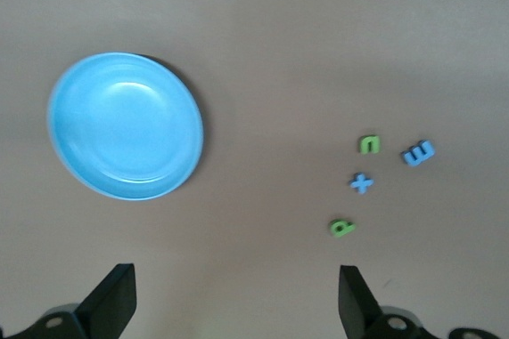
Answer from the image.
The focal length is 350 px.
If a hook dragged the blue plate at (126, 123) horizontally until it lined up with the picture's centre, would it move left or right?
Right.
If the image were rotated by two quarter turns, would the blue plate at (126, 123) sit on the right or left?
Right.
